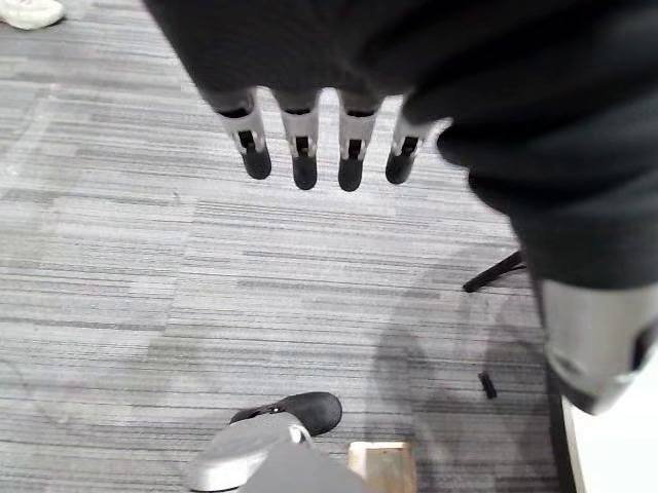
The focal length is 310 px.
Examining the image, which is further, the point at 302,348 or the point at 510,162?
the point at 302,348

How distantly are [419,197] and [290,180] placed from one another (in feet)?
0.94

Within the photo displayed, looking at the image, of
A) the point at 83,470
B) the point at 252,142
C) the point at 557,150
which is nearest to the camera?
the point at 557,150

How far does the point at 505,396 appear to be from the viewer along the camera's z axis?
0.53 metres

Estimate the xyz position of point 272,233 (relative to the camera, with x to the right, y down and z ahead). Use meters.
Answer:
(-0.126, -0.043, 0.606)

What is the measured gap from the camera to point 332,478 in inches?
7.81

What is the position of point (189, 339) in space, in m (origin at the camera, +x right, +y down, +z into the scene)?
(-0.241, 0.137, 0.508)

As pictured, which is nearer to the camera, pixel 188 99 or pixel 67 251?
pixel 67 251

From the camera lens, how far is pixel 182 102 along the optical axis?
71.2 centimetres

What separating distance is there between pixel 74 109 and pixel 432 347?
34.81 inches

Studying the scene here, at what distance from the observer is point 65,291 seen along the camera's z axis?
52.0 centimetres

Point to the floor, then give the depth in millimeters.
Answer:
(155,289), 535 millimeters

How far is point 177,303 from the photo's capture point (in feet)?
1.74

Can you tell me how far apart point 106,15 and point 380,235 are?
914 millimetres

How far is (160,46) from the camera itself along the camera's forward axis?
2.556 feet

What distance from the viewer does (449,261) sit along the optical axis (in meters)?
0.63

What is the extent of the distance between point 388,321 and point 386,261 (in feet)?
0.39

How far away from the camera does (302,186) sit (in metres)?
0.18
